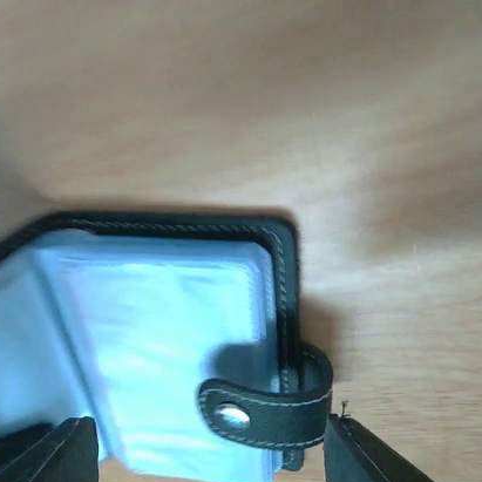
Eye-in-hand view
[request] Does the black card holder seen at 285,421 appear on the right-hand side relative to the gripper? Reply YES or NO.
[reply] YES
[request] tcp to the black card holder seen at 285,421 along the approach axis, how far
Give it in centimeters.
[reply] roughly 2.2 centimeters
